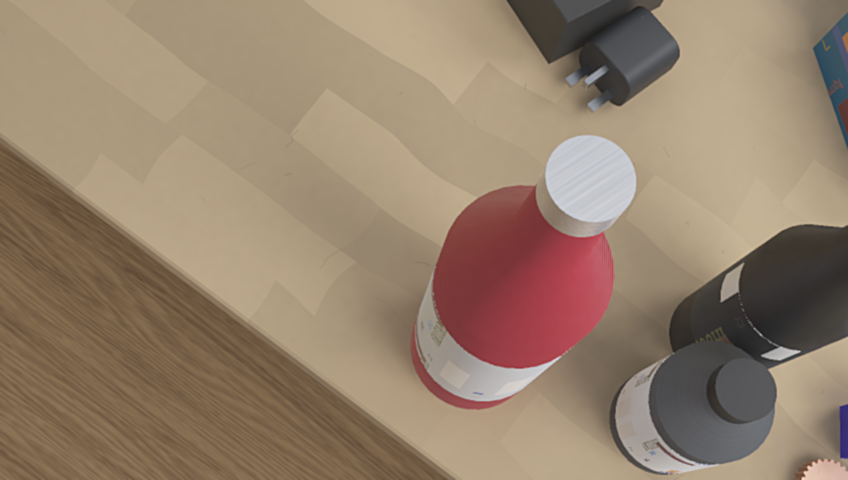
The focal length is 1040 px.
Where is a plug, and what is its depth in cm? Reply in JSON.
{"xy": [625, 58], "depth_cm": 64.5}
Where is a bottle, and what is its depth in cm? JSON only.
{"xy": [522, 277], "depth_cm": 40.0}
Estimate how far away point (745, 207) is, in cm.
66.5
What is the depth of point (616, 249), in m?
0.650
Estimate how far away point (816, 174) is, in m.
0.676
